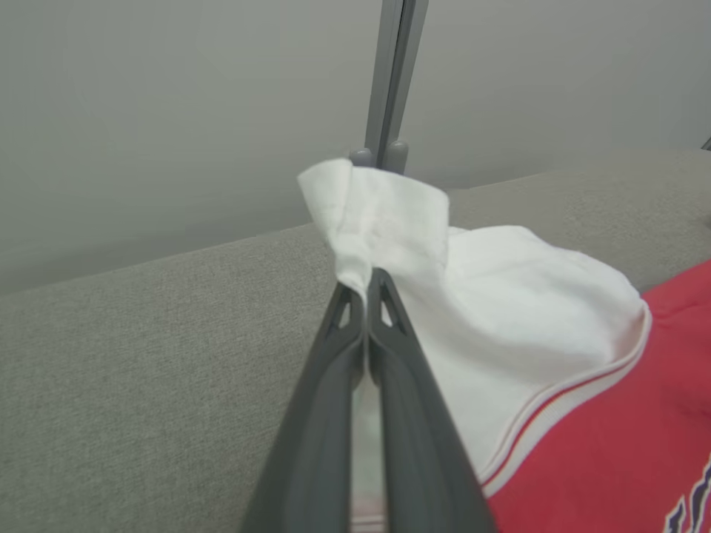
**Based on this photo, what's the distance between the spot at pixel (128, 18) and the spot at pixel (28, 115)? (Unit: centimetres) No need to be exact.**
About 16 cm.

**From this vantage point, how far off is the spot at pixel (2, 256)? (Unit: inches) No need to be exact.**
About 21 in.

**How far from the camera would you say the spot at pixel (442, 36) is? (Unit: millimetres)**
About 489 mm.

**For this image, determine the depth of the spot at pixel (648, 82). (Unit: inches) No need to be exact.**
About 27 in.

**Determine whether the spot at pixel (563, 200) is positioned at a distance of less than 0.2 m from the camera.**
No.

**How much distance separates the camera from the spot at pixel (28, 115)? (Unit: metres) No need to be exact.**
About 0.40 m.

